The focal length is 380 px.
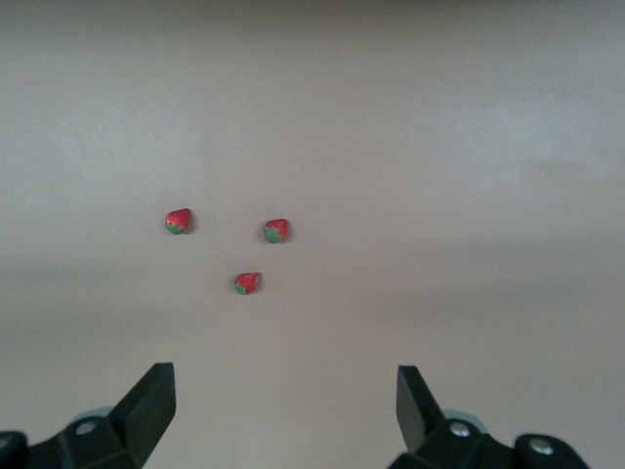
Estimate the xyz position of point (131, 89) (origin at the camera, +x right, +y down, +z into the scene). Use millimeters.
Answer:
(-251, -201, 513)

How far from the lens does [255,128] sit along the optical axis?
525mm

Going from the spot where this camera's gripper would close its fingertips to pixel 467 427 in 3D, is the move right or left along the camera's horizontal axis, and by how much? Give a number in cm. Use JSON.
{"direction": "right", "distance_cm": 5.3}

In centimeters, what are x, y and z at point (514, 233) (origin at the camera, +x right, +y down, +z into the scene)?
(29.5, -0.4, 55.7)

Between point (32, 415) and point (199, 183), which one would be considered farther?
point (32, 415)

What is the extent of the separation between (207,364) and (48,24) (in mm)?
520

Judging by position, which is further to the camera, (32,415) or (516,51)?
(32,415)

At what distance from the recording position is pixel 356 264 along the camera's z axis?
21.99 inches

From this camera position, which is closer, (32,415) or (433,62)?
(433,62)

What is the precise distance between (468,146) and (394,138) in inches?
4.23

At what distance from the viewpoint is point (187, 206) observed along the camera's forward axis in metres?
0.540

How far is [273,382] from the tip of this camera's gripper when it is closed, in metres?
0.455

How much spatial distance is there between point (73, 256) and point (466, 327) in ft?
1.953

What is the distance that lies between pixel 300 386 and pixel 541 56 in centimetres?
59.3

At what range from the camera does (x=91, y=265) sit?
549mm

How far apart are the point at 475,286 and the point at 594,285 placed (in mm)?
186

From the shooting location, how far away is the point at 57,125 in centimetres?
51.8

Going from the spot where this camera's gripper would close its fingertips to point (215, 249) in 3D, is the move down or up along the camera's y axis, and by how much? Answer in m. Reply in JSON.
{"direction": "up", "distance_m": 0.040}

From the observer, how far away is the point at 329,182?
0.539m

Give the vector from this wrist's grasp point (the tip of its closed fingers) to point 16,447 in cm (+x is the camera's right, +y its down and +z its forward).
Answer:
(-6.8, -0.4, -6.5)

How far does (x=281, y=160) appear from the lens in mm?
533

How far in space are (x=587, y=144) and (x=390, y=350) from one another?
16.41 inches

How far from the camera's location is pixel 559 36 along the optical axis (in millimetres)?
517

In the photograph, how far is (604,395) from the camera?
600mm

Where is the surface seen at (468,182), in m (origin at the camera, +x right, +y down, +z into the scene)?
(0.221, -0.078, 0.544)
